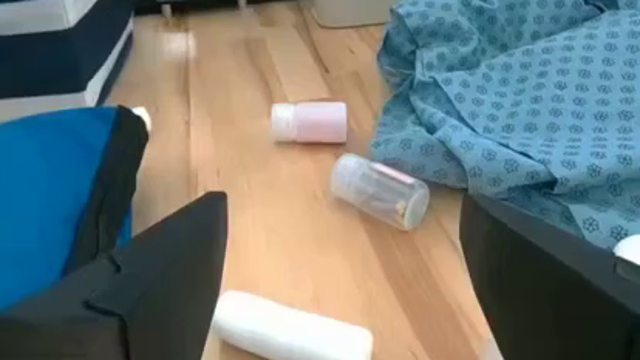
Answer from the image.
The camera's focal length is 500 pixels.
[INFO] the small vial at x=390, y=193 length estimate: 0.067 meters
